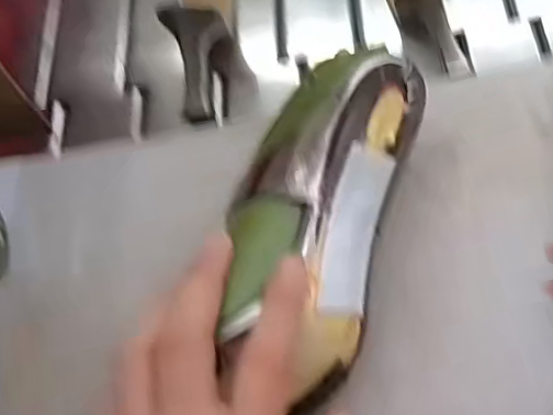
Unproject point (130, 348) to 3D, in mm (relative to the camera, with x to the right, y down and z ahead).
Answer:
(-59, 58, 308)

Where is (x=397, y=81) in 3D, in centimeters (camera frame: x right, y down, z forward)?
(6.5, -6.8, 33.3)

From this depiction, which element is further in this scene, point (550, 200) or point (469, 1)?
point (469, 1)

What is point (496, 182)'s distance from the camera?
37.3cm

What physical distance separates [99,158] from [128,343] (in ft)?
0.580

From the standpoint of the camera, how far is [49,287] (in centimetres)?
42.4

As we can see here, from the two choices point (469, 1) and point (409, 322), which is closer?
point (409, 322)

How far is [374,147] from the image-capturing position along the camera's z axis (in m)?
0.334

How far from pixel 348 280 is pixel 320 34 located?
10.24 inches

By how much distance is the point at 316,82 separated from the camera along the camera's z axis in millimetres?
386

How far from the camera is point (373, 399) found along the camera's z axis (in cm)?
35.8

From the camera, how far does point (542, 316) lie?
0.343 meters

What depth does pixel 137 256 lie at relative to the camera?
397 millimetres

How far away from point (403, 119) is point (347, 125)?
0.115ft

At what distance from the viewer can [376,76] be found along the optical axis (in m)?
0.327

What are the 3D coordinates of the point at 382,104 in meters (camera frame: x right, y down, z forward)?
(0.057, -0.055, 0.333)

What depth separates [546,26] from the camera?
46.2 centimetres

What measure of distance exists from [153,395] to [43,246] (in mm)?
181

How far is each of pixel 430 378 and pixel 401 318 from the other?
35 mm

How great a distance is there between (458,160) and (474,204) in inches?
1.25

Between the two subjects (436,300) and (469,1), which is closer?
(436,300)
